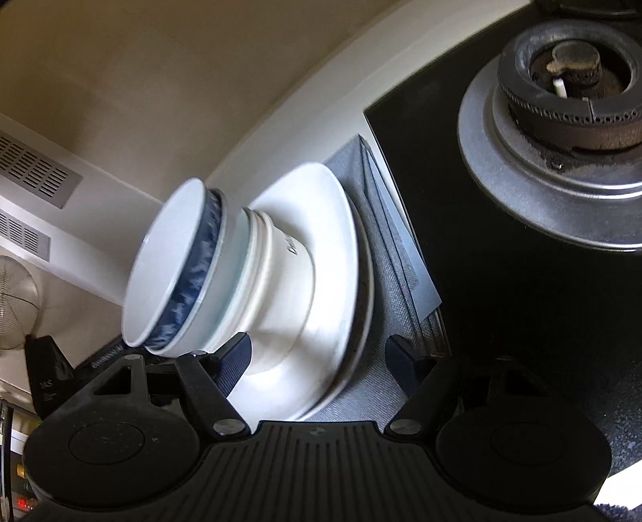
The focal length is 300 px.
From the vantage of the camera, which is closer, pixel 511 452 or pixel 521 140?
pixel 511 452

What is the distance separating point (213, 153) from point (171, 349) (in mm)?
381

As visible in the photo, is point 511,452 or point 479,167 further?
point 479,167

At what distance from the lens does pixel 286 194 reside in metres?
0.229

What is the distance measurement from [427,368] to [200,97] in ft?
1.404

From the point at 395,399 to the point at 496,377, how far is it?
2.86 inches

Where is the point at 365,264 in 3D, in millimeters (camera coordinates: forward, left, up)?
(193, -29, 3)

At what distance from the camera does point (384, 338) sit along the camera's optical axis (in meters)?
0.164

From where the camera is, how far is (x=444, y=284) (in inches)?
6.01

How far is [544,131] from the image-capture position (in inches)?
4.39

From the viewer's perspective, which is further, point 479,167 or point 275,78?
point 275,78

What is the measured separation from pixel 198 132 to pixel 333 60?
8.87 inches

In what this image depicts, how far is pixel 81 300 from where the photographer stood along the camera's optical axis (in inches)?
16.31

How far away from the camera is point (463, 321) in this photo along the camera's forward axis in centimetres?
13.6

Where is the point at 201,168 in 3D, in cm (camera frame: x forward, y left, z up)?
(44.9, 19.8, 16.7)

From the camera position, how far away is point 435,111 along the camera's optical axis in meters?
0.214

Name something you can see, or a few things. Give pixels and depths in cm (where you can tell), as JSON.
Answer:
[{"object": "top bowl", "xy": [161, 273]}, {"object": "gas burner", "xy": [562, 80]}, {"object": "vent grille", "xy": [36, 169]}, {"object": "black hob", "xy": [502, 281], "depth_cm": 12.9}]

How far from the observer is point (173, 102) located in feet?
1.131
